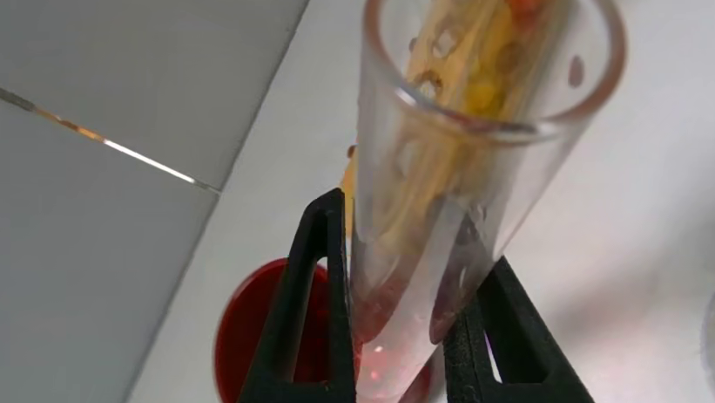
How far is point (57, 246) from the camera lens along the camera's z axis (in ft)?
1.17

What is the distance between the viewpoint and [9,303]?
0.34m

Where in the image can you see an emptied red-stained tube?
[459,181]

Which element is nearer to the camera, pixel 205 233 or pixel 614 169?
pixel 614 169

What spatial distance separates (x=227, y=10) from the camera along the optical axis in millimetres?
404

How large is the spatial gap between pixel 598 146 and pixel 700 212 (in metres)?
0.06

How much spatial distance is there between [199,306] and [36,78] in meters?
0.19

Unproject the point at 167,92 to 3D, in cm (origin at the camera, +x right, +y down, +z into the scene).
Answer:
(-13.1, -7.5, 38.7)

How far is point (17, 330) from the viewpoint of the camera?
1.156 feet

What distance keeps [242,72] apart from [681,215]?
30.7 centimetres

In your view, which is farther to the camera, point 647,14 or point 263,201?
point 263,201

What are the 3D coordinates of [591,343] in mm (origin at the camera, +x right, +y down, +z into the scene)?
(110, 67, 263)

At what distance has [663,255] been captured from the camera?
0.853 ft

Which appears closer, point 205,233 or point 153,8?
point 153,8

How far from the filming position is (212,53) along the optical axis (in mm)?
405

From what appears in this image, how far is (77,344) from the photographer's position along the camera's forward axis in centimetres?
38.6

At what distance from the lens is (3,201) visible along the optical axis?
0.33 meters

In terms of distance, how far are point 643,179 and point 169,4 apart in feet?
0.99
